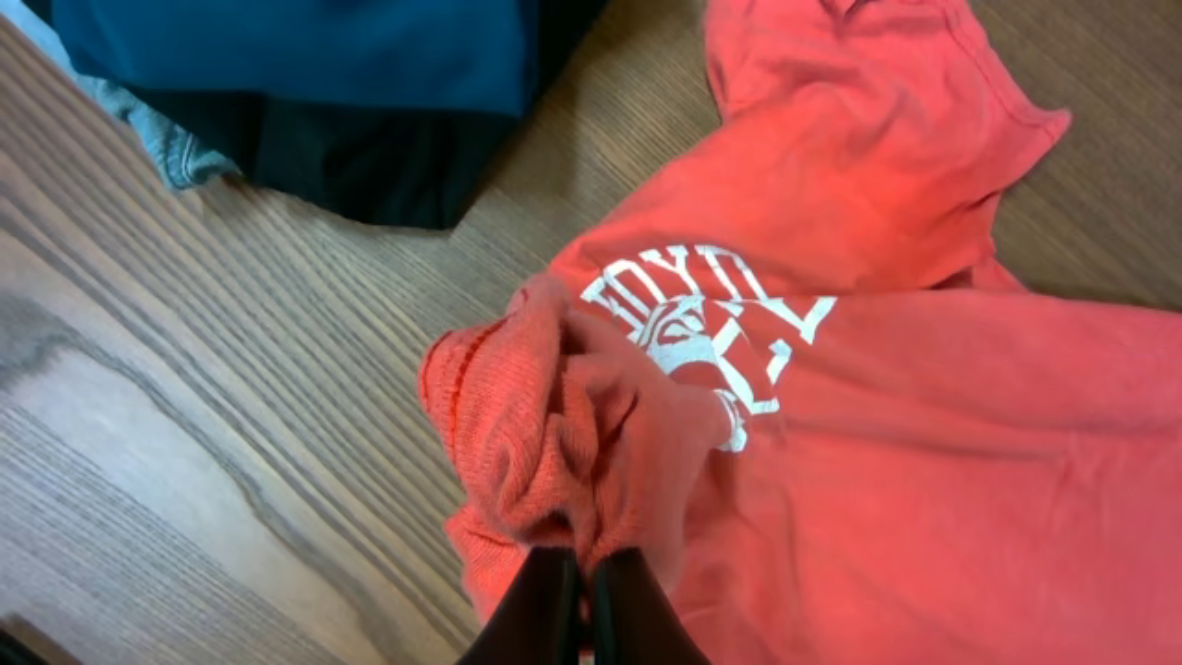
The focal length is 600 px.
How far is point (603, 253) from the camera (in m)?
0.29
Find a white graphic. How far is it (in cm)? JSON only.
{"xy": [684, 326], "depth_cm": 29.0}
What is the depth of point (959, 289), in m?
0.32
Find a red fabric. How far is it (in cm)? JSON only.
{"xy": [926, 516], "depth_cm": 30.8}
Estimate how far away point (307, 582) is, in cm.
28.9
